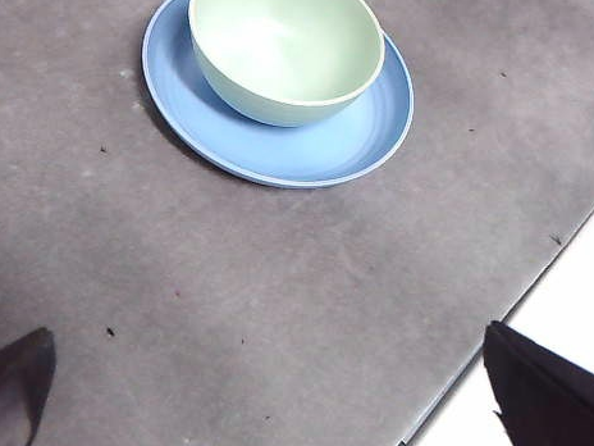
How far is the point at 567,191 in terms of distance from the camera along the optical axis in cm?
46.6

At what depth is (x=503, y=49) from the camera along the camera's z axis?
0.53 m

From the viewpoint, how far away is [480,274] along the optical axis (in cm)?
40.7

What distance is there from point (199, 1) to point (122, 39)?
0.244 feet

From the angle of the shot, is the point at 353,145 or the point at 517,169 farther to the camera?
the point at 517,169

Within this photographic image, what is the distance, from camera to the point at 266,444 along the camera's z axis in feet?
1.04

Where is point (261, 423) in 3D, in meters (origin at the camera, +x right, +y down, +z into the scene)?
(-0.019, 0.109, 0.321)

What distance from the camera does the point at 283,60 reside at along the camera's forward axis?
45.1 cm

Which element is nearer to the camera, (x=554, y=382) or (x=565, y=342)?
(x=554, y=382)

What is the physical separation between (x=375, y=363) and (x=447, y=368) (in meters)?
0.05

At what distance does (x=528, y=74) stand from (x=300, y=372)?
34.9 centimetres

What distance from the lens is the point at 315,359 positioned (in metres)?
0.35

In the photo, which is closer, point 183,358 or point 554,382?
point 554,382

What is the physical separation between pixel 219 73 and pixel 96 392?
20.0cm

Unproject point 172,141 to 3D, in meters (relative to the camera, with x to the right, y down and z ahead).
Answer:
(-0.085, -0.055, 0.391)

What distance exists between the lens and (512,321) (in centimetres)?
39.4

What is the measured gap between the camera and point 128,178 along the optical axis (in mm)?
368
